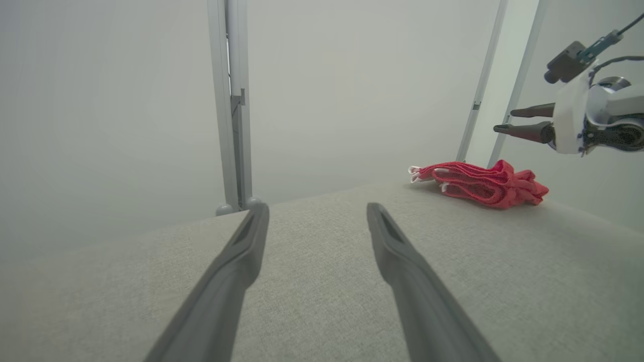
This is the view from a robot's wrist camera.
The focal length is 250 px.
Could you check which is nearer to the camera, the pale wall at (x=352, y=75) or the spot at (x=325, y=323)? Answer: spot at (x=325, y=323)
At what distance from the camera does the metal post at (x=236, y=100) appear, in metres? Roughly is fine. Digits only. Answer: 0.53
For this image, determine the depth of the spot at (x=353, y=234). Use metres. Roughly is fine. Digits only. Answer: 0.27
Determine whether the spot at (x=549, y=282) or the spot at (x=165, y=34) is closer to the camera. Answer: spot at (x=549, y=282)
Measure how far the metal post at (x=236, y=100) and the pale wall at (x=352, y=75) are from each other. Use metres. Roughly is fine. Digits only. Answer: 0.32
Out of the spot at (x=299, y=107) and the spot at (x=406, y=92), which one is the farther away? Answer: spot at (x=406, y=92)
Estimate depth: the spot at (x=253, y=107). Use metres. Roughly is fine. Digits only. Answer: 0.56
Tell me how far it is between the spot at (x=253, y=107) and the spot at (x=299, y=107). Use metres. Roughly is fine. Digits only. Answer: 0.12
